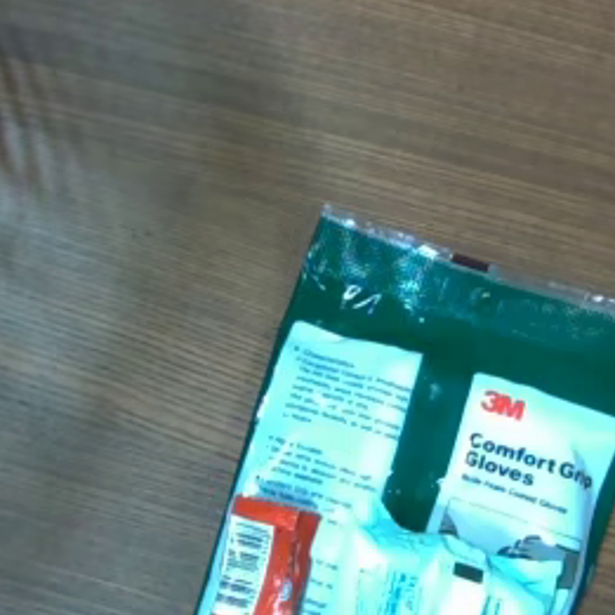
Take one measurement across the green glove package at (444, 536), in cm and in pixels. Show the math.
Real size: about 13.7 cm
Opposite edges: (238, 472), (588, 582)
Apparent size = sqrt((588 - 238)^2 + (582 - 472)^2) = 367 px
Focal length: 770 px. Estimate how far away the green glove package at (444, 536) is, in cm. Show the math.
Distance = focal length * real size / apparent size = 770 * 13.7 / 367 = 28.7 cm
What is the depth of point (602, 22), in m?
0.330
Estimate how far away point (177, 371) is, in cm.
29.7
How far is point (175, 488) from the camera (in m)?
0.289
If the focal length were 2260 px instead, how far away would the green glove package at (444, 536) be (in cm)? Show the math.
Distance = focal length * real size / apparent size = 2260 * 13.7 / 367 = 84.4 cm
